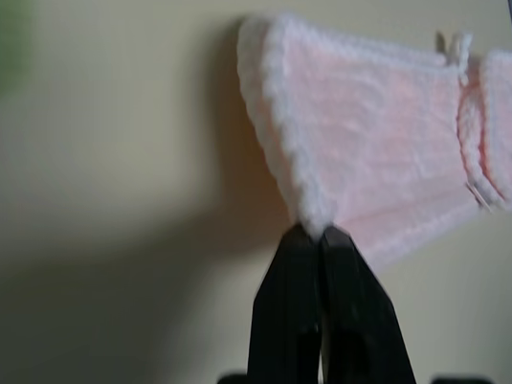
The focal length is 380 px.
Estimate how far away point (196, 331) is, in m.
0.150
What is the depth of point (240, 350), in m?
0.162
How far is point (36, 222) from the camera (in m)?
0.119
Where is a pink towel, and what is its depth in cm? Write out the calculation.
Pixel: (389, 140)
Edge pixels: (385, 43), (385, 262)
Size in the image = 262 - 43 = 219 px
Actual size: about 11.9 cm
Distance = focal length * actual size / size in the image = 380 * 11.9 / 219 = 20.6 cm
